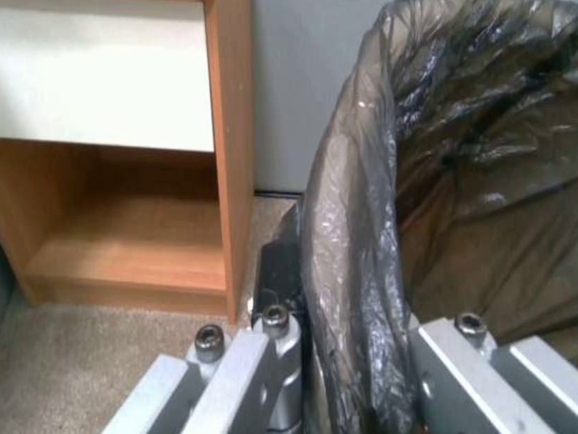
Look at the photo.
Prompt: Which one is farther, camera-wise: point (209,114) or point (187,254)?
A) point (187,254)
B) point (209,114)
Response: A

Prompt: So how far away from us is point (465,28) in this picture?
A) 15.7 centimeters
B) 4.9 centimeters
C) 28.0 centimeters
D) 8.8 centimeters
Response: A

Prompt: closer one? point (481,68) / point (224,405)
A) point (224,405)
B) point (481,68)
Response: A

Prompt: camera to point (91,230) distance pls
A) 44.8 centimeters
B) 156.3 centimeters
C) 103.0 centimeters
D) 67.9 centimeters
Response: D

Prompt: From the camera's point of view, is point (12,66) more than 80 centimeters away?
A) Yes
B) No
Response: B

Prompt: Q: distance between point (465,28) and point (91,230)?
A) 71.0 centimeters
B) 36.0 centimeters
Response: A

